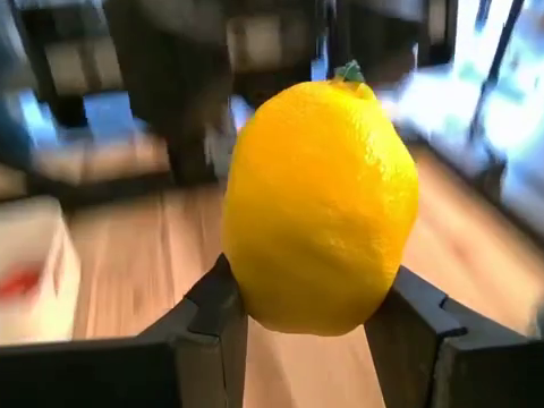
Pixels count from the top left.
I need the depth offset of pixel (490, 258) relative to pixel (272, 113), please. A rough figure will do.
Just about 34 centimetres.

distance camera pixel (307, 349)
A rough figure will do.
34 centimetres, roughly.

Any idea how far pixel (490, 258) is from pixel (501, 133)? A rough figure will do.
Approximately 246 centimetres.

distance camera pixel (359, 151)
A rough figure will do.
The depth is 7 centimetres.

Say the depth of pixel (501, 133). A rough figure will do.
243 centimetres or so.

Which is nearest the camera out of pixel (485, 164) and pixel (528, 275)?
The closer one is pixel (528, 275).

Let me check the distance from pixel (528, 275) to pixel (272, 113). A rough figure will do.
That's roughly 43 centimetres.

